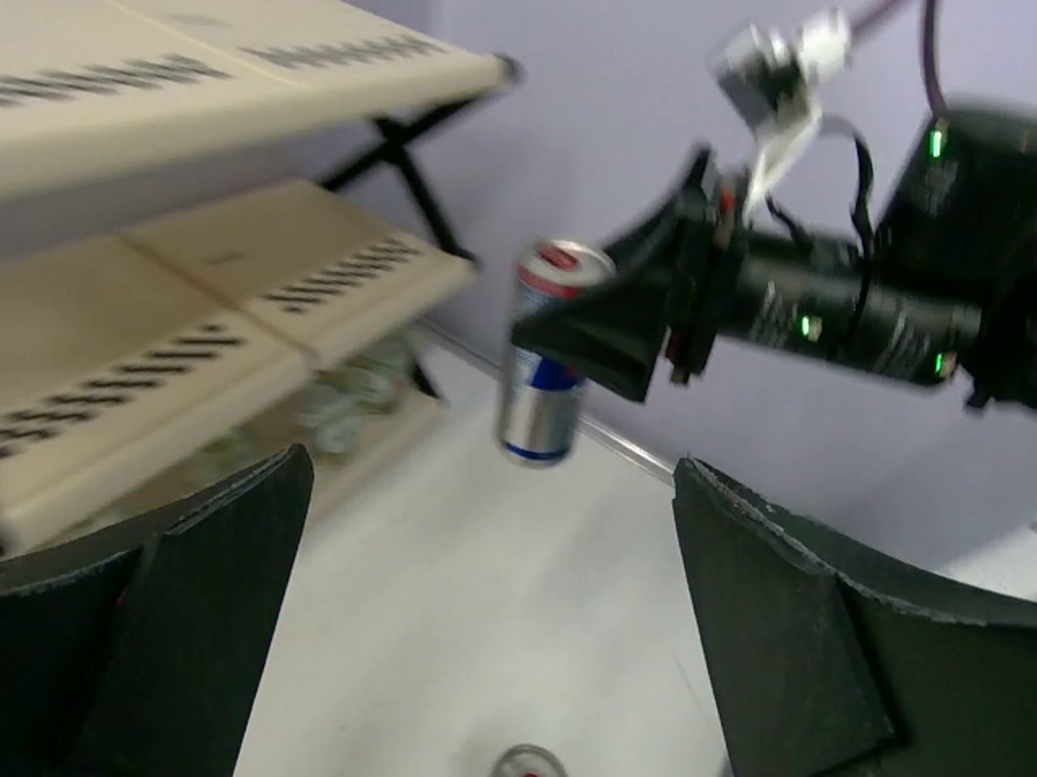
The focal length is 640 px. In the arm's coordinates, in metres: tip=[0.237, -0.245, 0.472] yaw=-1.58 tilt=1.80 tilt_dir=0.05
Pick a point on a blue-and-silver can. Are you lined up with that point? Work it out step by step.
Blue-and-silver can: at (541, 392)
Where the gripper would land if it went straight down: below the image
Gap right in the image ≈ 0.040 m
Gap up in the image ≈ 0.178 m
Image right, in the arm's axes = (cos(yaw), sin(yaw)) = (cos(-1.58), sin(-1.58)) = (-0.009, -1.000)
Image up, in the arm's axes = (-sin(yaw), cos(yaw)) = (1.000, -0.009)
Move = gap right × image right + gap up × image up = 0.040 × (-0.009, -1.000) + 0.178 × (1.000, -0.009) = (0.178, -0.042) m
New position = tip + move = (0.237, -0.245) + (0.178, -0.042) = (0.415, -0.287) m
Length of the move = √(0.178² + (-0.042)²) = 0.183 m
Lined up (within 0.02 m)? 0.183 ≥ 0.02, so no
